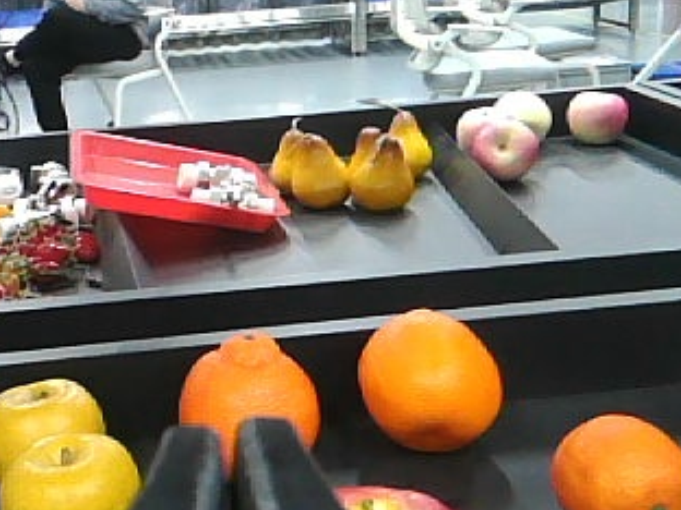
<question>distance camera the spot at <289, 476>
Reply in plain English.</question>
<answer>10cm or so.</answer>
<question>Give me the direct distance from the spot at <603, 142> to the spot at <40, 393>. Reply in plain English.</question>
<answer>About 107cm.</answer>
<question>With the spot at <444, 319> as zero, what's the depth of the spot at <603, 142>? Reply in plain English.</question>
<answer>81cm farther.</answer>
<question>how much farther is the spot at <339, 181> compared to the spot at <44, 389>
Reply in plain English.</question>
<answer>It's 60cm farther away.</answer>
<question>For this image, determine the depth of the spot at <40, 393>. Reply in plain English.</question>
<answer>I'd say 70cm.</answer>
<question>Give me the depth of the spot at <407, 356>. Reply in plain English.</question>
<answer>Somewhere near 73cm.</answer>
